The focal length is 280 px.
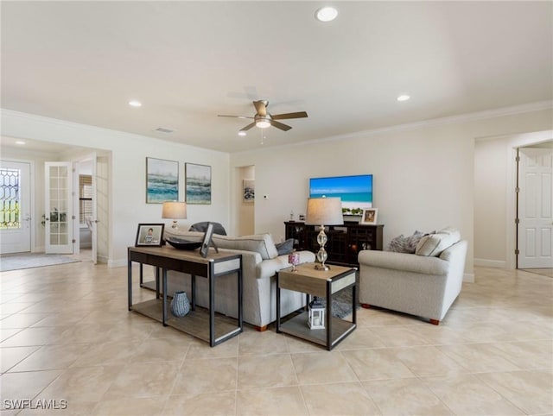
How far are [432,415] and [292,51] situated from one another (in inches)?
115

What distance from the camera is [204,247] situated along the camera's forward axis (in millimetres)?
2572

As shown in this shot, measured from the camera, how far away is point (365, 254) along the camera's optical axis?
10.5 ft

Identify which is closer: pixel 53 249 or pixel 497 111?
pixel 497 111

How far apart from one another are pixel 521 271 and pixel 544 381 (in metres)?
4.11

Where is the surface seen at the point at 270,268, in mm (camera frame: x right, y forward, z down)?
(-61, 2621, 577)

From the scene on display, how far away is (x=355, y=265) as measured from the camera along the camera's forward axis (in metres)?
5.00

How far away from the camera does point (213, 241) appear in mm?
3012

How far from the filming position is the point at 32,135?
4.45m

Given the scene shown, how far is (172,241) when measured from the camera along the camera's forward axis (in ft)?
9.90

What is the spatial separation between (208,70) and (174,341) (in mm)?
2687

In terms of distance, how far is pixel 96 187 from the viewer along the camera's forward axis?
5.94m

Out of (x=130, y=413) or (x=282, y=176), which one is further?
(x=282, y=176)

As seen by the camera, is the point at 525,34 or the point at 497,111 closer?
the point at 525,34

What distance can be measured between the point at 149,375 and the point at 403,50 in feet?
11.2

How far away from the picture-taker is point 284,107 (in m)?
4.00

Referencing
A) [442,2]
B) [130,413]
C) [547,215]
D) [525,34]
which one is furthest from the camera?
[547,215]

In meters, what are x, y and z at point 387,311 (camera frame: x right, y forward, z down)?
(1.29, 3.22, 1.20)

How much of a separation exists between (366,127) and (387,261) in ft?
9.74

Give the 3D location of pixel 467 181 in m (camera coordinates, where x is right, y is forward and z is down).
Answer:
(3.05, 4.41, -0.42)

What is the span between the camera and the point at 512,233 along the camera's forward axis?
525 cm

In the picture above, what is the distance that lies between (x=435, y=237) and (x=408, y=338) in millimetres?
1030

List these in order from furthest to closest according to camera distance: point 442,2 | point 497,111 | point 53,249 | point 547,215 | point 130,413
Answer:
point 53,249 → point 547,215 → point 497,111 → point 442,2 → point 130,413
